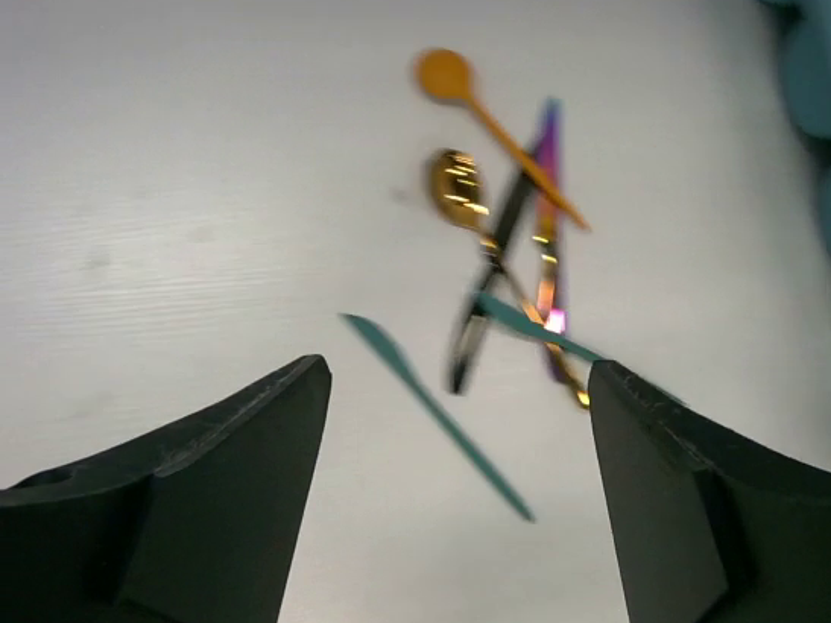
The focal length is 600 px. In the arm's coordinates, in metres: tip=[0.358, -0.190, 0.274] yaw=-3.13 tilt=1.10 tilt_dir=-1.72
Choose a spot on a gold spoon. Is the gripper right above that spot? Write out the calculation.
Gold spoon: at (453, 180)
Spot straight below the gripper: (354, 398)
Gap right in the image: about 0.057 m
Gap up in the image: about 0.146 m
Image right, in the arm's axes = (cos(yaw), sin(yaw)) = (cos(-3.13), sin(-3.13)) = (-1.000, -0.012)
Image up, in the arm's axes = (-sin(yaw), cos(yaw)) = (0.012, -1.000)
Move = gap right * image right + gap up * image up = 0.057 * (-1.000, -0.012) + 0.146 * (0.012, -1.000) = (-0.055, -0.147) m
New position = tip + move = (0.358, -0.190) + (-0.055, -0.147) = (0.303, -0.337) m
Distance to move = sqrt((-0.055)^2 + (-0.147)^2) = 0.157 m
Lined up (within 0.02 m)? 0.157 >= 0.02, so no
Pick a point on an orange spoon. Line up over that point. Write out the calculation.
Orange spoon: at (444, 73)
Spot straight below the gripper: (354, 398)
Gap right in the image: about 0.052 m
Gap up in the image: about 0.231 m
Image right, in the arm's axes = (cos(yaw), sin(yaw)) = (cos(-3.13), sin(-3.13)) = (-1.000, -0.012)
Image up, in the arm's axes = (-sin(yaw), cos(yaw)) = (0.012, -1.000)
Move = gap right * image right + gap up * image up = 0.052 * (-1.000, -0.012) + 0.231 * (0.012, -1.000) = (-0.049, -0.232) m
New position = tip + move = (0.358, -0.190) + (-0.049, -0.232) = (0.309, -0.422) m
Distance to move = sqrt((-0.049)^2 + (-0.232)^2) = 0.237 m
Lined up before moving (within 0.02 m)? 0.237 >= 0.02, so no
